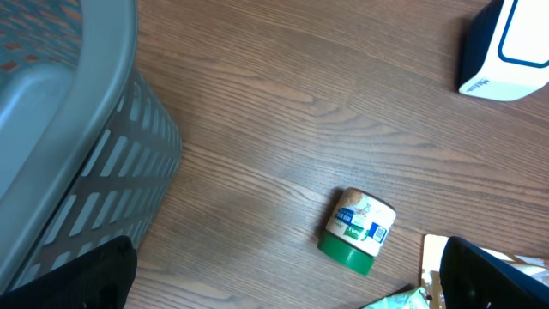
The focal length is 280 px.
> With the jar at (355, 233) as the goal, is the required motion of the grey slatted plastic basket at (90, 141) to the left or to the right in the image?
Right.
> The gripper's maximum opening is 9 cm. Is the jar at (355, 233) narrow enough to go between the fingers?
Yep.
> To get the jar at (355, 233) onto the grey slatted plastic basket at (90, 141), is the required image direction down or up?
Up.
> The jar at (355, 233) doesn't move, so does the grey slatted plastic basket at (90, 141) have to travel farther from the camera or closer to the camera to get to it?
Farther.
